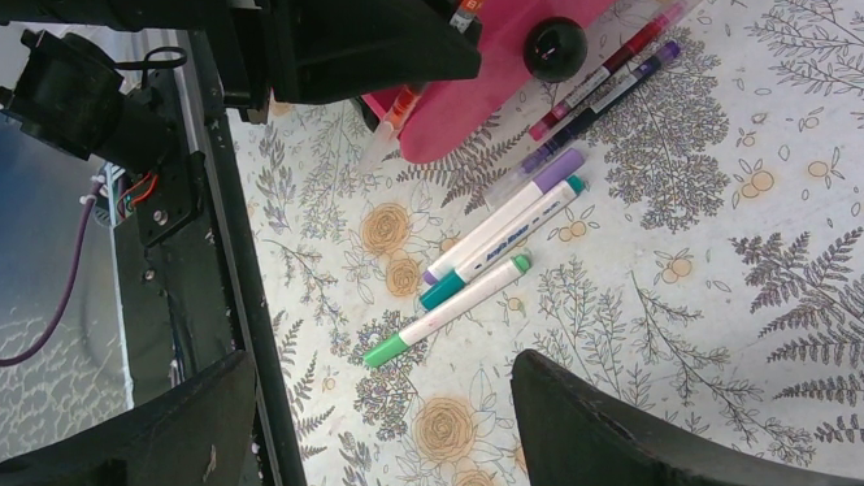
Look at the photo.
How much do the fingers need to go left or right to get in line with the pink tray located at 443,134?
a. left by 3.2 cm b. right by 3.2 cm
b. right by 3.2 cm
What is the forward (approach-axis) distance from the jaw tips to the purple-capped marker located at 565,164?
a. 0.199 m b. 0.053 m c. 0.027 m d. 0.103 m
a. 0.199 m
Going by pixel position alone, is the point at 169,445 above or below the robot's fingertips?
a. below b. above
a. below
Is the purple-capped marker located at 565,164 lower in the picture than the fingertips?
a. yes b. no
b. no
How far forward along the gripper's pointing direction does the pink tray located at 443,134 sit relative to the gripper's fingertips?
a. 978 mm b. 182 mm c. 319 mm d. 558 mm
b. 182 mm
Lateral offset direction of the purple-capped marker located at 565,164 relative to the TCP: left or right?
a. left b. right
b. right
